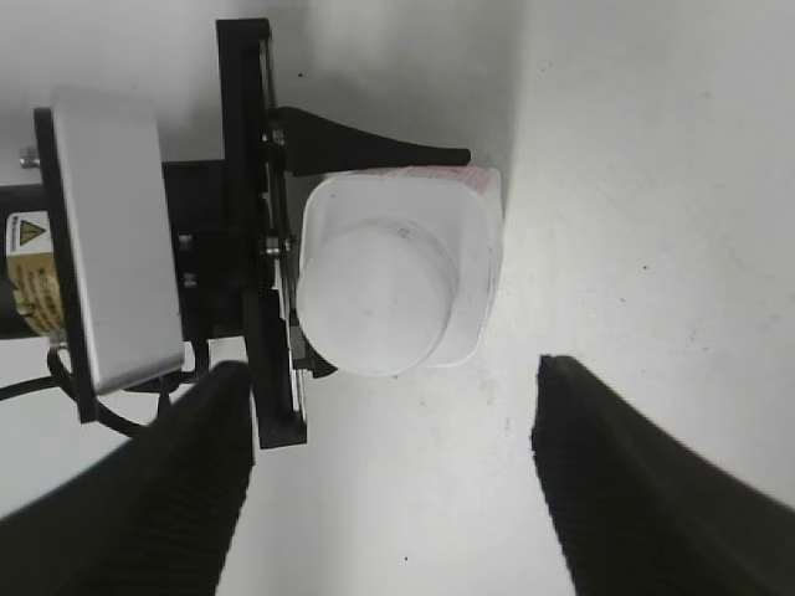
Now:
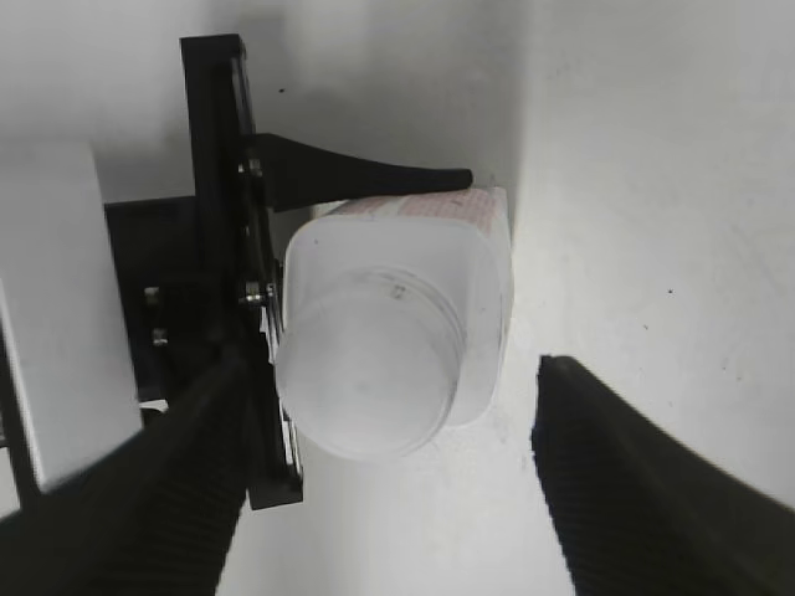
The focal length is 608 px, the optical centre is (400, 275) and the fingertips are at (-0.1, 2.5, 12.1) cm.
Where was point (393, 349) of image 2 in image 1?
[398, 279]
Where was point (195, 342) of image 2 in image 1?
[220, 288]
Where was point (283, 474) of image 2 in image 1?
[290, 419]
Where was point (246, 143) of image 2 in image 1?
[270, 116]
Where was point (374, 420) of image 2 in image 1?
[380, 339]
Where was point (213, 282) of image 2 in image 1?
[238, 233]
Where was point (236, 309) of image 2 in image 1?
[257, 260]
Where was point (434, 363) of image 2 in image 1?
[431, 293]
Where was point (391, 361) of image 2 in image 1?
[396, 290]
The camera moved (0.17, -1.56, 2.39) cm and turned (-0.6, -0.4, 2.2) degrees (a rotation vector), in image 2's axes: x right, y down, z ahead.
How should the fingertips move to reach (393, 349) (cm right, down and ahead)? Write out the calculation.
Match in image 1: (398, 279)
Lens distortion: small
Without the rotation = (398, 279) rotated by (0.6, 0.4, -2.2) degrees = (402, 273)
Shift in y = 273 - 349 = -76 px
Pixels from centre = 273 - 275 = -2 px
Depth = (focal length * move down - pixels from centre * move ahead) / shift = (608 * (-1.56) - (-2) * 2.39) / (-76) = (-948.48 - (-4.78)) / (-76) = -943.7 / (-76) = 12.4 cm
Right of the camera = (x - centre x) * depth / focal length = (393 - 400) * 12.4 / 608 = -0.1 cm
Down from the camera = (y - centre y) * depth / focal length = (349 - 275) * 12.4 / 608 = 1.5 cm
Offset = (right, down, depth) - fingertips = (-0.1, 1.5, 12.4) - (-0.1, 2.5, 12.1) = (0.0, -1.0, 0.3) cm
Between the fingers? maybe
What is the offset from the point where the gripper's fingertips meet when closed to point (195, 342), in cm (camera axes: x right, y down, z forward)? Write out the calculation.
Match in image 1: (220, 288)
Lens distortion: small
Without the rotation = (220, 288) rotated by (0.6, 0.4, -2.2) degrees = (225, 288)
Shift in y = 288 - 342 = -54 px
Pixels from centre = 288 - 275 = 13 px
Depth = (focal length * move down - pixels from centre * move ahead) / shift = (608 * (-1.56) - 13 * 2.39) / (-54) = (-948.48 - 31.07) / (-54) = -979.55 / (-54) = 18.1 cm
Right of the camera = (x - centre x) * depth / focal length = (195 - 400) * 18.1 / 608 = -6.1 cm
Down from the camera = (y - centre y) * depth / focal length = (342 - 275) * 18.1 / 608 = 2.0 cm
Offset = (right, down, depth) - fingertips = (-6.1, 2.0, 18.1) - (-0.1, 2.5, 12.1) = (-6.0, -0.5, 6.0) cm
Between the fingers? no
